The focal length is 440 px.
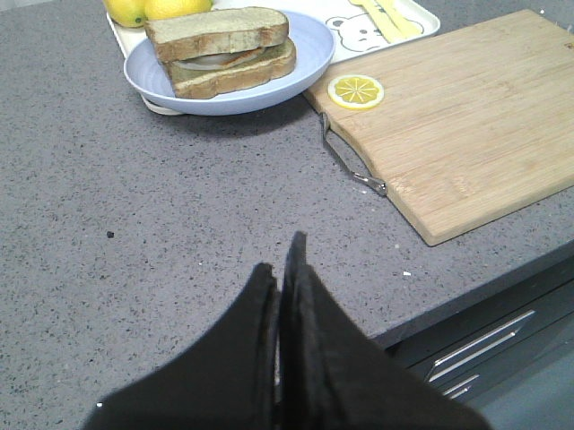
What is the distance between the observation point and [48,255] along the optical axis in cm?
35.5

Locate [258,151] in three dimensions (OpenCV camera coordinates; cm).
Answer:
(-2.8, -4.2, 42.8)

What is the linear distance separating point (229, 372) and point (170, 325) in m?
0.265

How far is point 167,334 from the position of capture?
30.9 centimetres

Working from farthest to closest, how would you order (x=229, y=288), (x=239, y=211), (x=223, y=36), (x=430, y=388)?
(x=223, y=36) → (x=239, y=211) → (x=229, y=288) → (x=430, y=388)

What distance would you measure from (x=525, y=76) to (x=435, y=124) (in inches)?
5.29

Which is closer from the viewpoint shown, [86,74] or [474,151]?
[474,151]

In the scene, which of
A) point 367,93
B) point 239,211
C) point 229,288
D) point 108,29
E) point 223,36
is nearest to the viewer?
point 229,288

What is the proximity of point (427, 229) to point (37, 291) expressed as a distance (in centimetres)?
30.0

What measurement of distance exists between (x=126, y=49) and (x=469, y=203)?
1.437 ft

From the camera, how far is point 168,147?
0.436 m

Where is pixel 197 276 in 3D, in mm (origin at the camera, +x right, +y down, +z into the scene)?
(-69, 63, 339)

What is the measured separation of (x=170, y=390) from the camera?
0.200 ft

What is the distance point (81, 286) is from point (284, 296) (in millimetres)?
271

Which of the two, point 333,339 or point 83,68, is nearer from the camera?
point 333,339

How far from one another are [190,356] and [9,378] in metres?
0.290

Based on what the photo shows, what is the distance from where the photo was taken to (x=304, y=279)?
108mm

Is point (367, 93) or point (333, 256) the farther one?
point (367, 93)

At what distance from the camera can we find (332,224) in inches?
14.48

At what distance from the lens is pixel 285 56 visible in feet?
1.504

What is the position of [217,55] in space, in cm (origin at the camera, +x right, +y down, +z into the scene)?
(-7.0, -13.9, 43.9)

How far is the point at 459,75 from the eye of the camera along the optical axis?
475mm

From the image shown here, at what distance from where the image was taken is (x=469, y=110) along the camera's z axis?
43.6 cm
